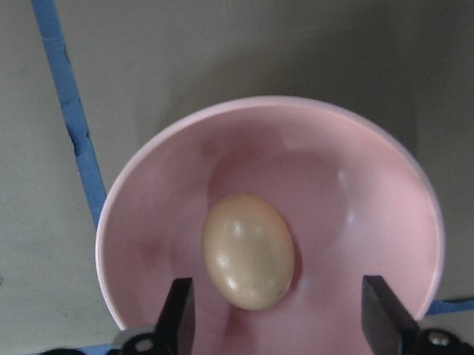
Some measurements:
[request] If something struck the pink bowl at (356, 200) on its left as seen in the photo, would the pink bowl at (356, 200) move toward the edge or the middle of the frame?
[reply] the edge
[request] Would cropping away the left half of this picture keep the part of the pink bowl at (356, 200) in view?
[reply] yes
